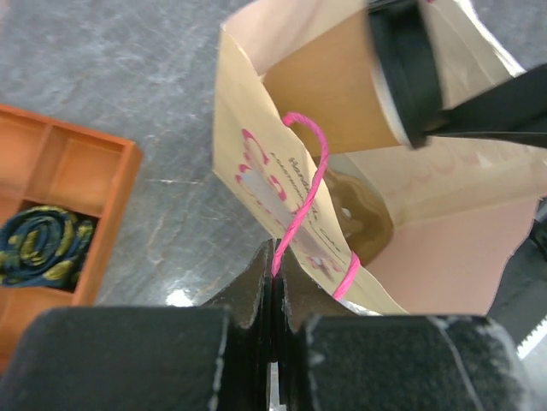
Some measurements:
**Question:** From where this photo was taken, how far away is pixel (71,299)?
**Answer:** Close to 14.9 inches.

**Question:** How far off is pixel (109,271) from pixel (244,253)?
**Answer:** The distance is about 6.3 inches.

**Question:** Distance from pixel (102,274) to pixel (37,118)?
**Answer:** Roughly 7.3 inches.

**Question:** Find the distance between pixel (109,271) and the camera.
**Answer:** Pixel (109,271) sits about 15.4 inches away.

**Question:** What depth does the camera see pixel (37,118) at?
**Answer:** That's 14.2 inches.

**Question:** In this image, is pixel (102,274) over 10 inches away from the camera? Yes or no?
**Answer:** yes

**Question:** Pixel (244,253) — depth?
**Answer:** Roughly 16.6 inches from the viewpoint.

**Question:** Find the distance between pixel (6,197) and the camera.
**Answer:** About 15.0 inches.

